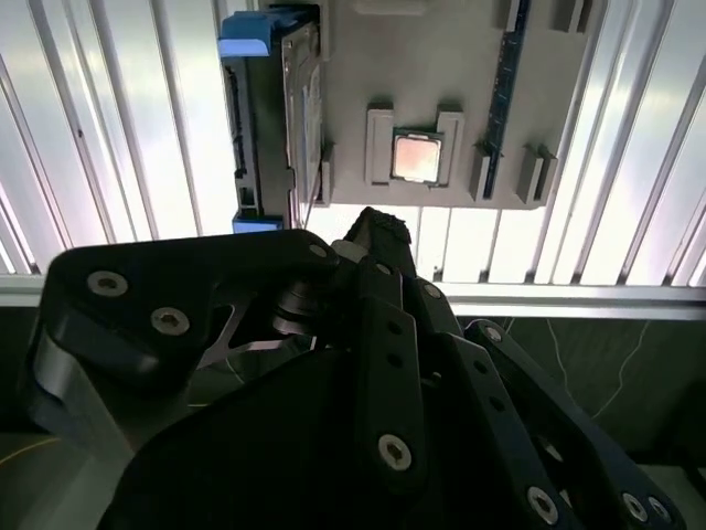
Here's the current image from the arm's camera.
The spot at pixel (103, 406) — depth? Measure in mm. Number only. 66
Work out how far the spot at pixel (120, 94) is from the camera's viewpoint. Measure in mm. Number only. 309
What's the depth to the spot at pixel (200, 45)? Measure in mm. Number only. 291
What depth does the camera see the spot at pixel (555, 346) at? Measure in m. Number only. 1.502
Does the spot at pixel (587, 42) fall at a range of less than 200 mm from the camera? No
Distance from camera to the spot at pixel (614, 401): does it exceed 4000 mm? No
